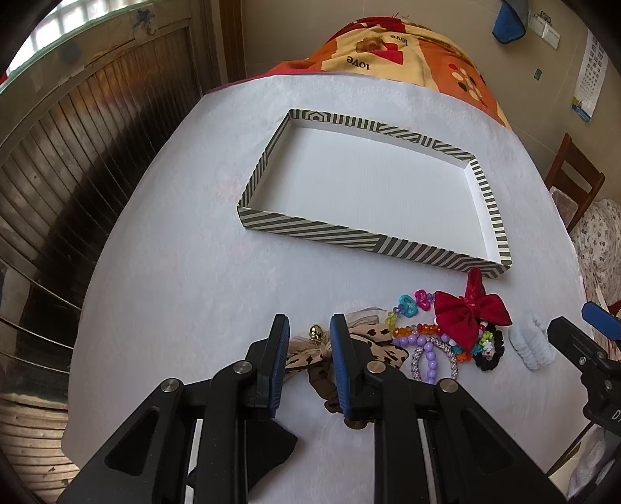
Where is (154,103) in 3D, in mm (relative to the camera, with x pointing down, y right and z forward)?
(-332, -343, 373)

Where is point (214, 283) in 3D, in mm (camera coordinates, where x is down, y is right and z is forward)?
(31, -97, 228)

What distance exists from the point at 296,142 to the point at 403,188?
6.87 inches

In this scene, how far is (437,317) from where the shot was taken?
0.640 feet

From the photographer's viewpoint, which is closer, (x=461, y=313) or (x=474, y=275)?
(x=461, y=313)

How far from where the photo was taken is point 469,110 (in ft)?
1.236

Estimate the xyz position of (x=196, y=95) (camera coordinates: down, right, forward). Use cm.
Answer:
(-44.4, -31.7, 51.6)

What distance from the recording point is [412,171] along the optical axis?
0.330m

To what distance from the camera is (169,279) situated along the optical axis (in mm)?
226

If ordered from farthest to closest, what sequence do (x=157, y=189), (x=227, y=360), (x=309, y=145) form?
(x=309, y=145) > (x=157, y=189) > (x=227, y=360)

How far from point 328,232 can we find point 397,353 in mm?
131

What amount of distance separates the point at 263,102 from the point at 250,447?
0.493 meters

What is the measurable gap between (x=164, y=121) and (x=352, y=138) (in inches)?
17.14

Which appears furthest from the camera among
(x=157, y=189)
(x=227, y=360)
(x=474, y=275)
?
(x=157, y=189)

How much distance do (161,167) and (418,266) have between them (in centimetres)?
39.0

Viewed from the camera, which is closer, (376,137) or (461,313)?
(461,313)

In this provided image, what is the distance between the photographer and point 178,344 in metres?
0.194

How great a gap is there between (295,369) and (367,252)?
14.1 cm

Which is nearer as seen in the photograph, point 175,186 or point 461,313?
point 461,313

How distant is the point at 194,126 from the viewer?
0.362 metres

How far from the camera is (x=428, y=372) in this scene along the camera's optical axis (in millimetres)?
186

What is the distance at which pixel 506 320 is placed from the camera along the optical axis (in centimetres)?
18.8

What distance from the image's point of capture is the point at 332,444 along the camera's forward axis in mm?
158
